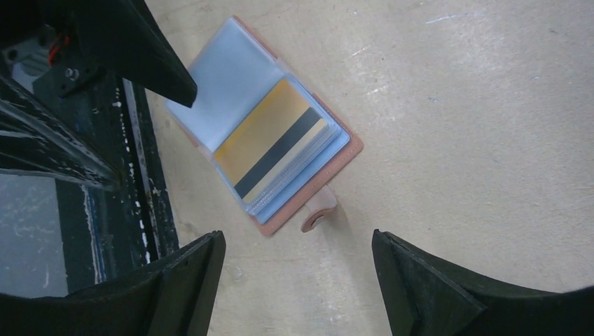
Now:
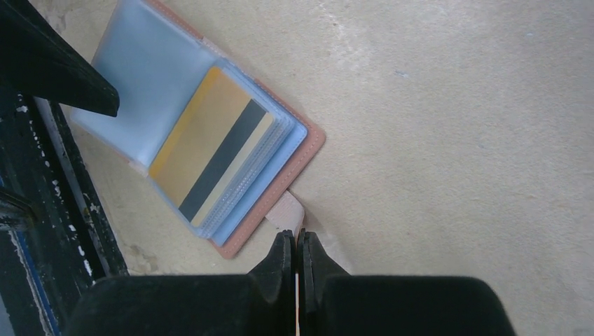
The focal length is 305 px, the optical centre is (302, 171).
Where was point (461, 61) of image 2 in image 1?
[481, 94]
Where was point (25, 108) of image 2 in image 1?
[119, 104]
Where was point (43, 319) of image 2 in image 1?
[97, 282]
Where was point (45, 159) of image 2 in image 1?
[127, 145]
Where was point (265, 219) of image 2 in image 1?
[304, 206]
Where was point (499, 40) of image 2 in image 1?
[512, 80]
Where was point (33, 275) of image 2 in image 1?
[96, 242]
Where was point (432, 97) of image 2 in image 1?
[456, 119]
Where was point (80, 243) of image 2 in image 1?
[142, 217]
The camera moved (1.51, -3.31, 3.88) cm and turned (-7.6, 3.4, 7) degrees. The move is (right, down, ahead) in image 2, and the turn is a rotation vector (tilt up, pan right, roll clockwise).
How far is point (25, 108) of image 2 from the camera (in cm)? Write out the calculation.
In image 1: (119, 104)
Lens distortion: small
Without the rotation = (119, 104) rotated by (7.6, -3.4, -7) degrees = (76, 83)
Disparity in x = 76 - 25 = 51 px
Pixels from centre = 76 - 302 = -226 px
Depth = (focal length · move right - pixels from centre · move ahead) / disparity = (305 · 1.51 - (-226) · 3.88) / 51 = (460.55 - (-876.88)) / 51 = 1337.43 / 51 = 26.2 cm
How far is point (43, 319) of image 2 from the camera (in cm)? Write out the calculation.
In image 1: (97, 282)
Lens distortion: small
Without the rotation = (97, 282) rotated by (7.6, -3.4, -7) degrees = (92, 266)
Disparity in y = 266 - 319 = -53 px
Pixels from centre = 266 - 171 = 95 px
Depth = (focal length · move down - pixels from centre · move ahead) / disparity = (305 · (-3.31) - 95 · 3.88) / (-53) = (-1009.55 - 368.6) / (-53) = -1378.15 / (-53) = 26.0 cm
